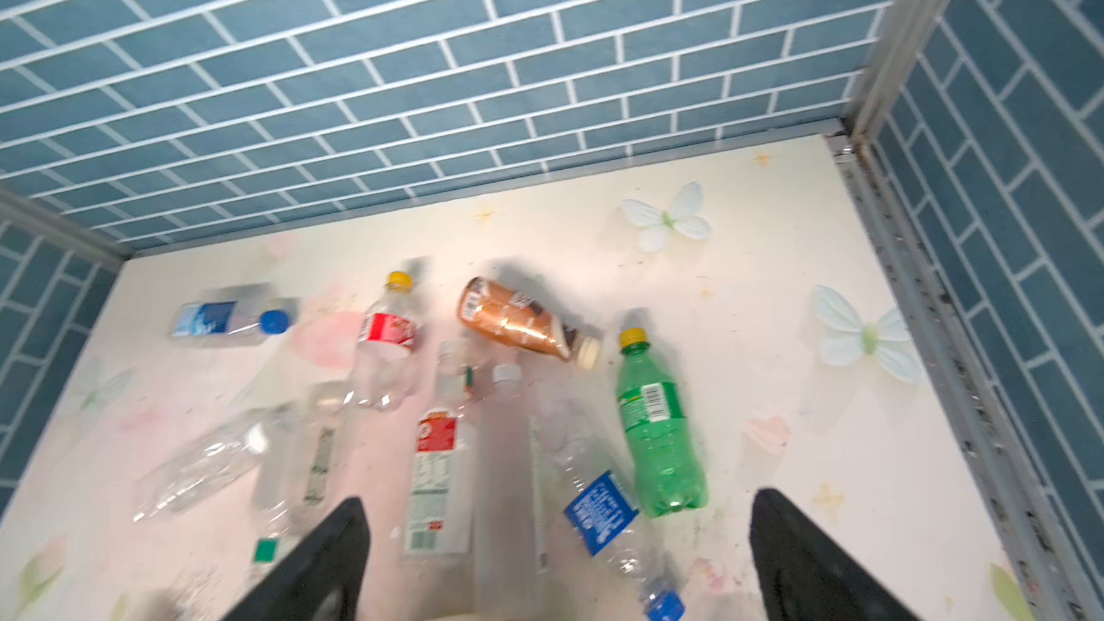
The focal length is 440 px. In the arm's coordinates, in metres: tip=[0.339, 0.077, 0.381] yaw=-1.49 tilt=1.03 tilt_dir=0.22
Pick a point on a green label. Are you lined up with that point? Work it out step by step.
Green label: at (649, 405)
Spot straight below the gripper: (639, 539)
Offset right in the image: about 0.021 m
Offset up in the image: about 0.100 m
Image right, in the arm's axes = (cos(yaw), sin(yaw)) = (cos(-1.49), sin(-1.49)) = (0.081, -0.997)
Image up, in the arm's axes = (-sin(yaw), cos(yaw)) = (0.997, 0.081)
Move = offset right * image right + offset up * image up = 0.021 * (0.081, -0.997) + 0.100 * (0.997, 0.081) = (0.101, -0.013) m
Target = tip + move = (0.339, 0.077) + (0.101, -0.013) = (0.440, 0.064) m
Length of the move = sqrt(0.101^2 + (-0.013)^2) = 0.102 m
Lined up (within 0.02 m)? 0.102 >= 0.02, so no
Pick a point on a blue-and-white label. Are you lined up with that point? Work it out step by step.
Blue-and-white label: at (597, 512)
Spot straight below the gripper: (639, 539)
Offset right in the image: about -0.033 m
Offset up in the image: about 0.019 m
Image right, in the arm's axes = (cos(yaw), sin(yaw)) = (cos(-1.49), sin(-1.49)) = (0.081, -0.997)
Image up, in the arm's axes = (-sin(yaw), cos(yaw)) = (0.997, 0.081)
Move = offset right * image right + offset up * image up = -0.033 * (0.081, -0.997) + 0.019 * (0.997, 0.081) = (0.016, 0.034) m
Target = tip + move = (0.339, 0.077) + (0.016, 0.034) = (0.355, 0.111) m
Length of the move = sqrt(0.016^2 + 0.034^2) = 0.038 m
Lined up (within 0.02 m)? 0.038 >= 0.02, so no
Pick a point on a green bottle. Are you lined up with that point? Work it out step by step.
Green bottle: at (670, 480)
Spot straight below the gripper: (639, 539)
Offset right in the image: about 0.031 m
Offset up in the image: about 0.042 m
Image right, in the arm's axes = (cos(yaw), sin(yaw)) = (cos(-1.49), sin(-1.49)) = (0.081, -0.997)
Image up, in the arm's axes = (-sin(yaw), cos(yaw)) = (0.997, 0.081)
Move = offset right * image right + offset up * image up = 0.031 * (0.081, -0.997) + 0.042 * (0.997, 0.081) = (0.044, -0.028) m
Target = tip + move = (0.339, 0.077) + (0.044, -0.028) = (0.383, 0.049) m
Length of the move = sqrt(0.044^2 + (-0.028)^2) = 0.052 m
Lined up (within 0.02 m)? 0.052 >= 0.02, so no
